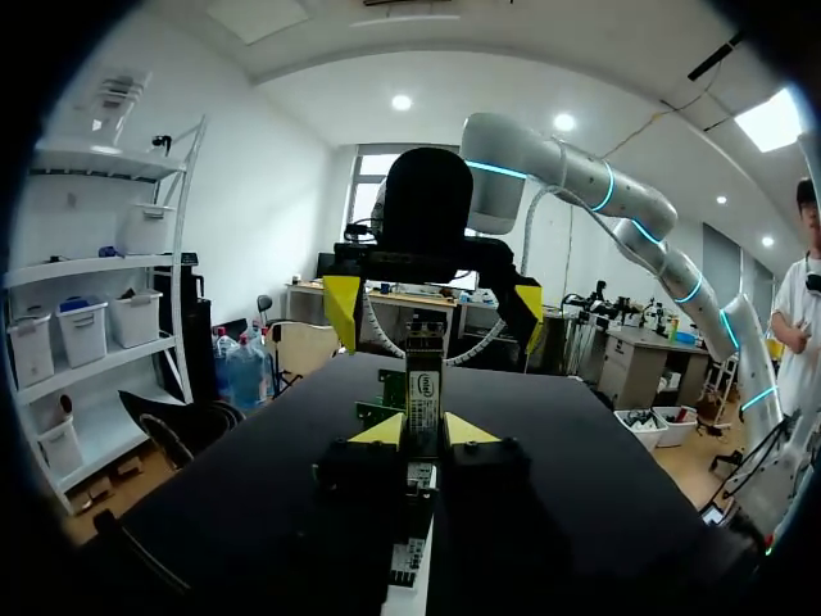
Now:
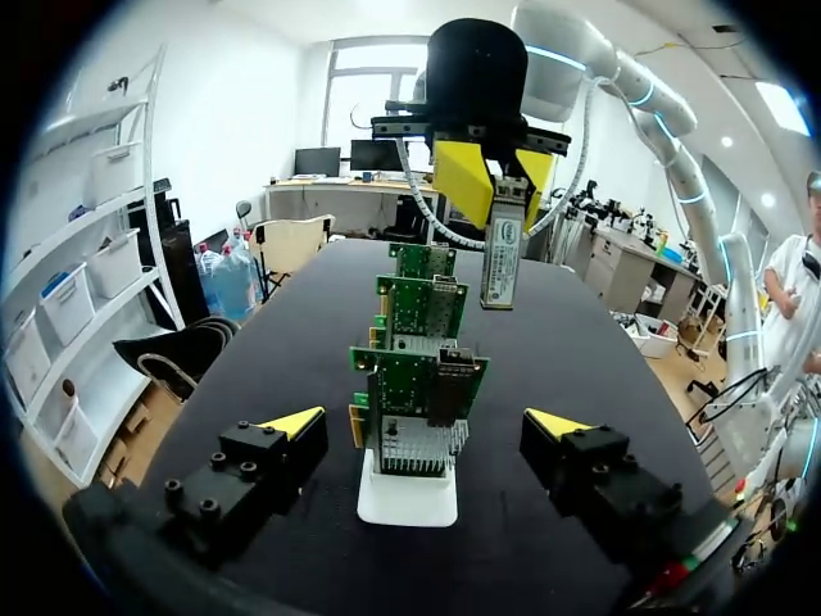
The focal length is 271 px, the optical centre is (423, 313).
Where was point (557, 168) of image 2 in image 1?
[568, 272]
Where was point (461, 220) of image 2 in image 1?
[475, 334]
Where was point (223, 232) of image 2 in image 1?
[243, 322]
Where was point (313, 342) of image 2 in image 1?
[308, 448]
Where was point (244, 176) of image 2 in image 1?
[268, 270]
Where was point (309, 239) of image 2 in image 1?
[324, 346]
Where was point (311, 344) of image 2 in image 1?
[305, 450]
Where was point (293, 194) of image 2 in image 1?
[312, 297]
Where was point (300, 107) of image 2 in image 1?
[326, 210]
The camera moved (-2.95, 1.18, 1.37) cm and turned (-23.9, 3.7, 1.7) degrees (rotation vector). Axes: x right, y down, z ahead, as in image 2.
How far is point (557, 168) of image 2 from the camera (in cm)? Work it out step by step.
In image 1: (568, 272)
Lens distortion: too large to triangulate
Estimated depth: about 247.0 cm
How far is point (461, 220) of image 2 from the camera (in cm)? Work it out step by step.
In image 1: (475, 334)
Lens distortion: small
With the camera's turn undone = (475, 334) rotated by (23.9, -3.7, -1.7) degrees = (458, 216)
Parallax in y = 216 - 220 = -4 px, too small to triangulate
Estimated depth: about 256.5 cm
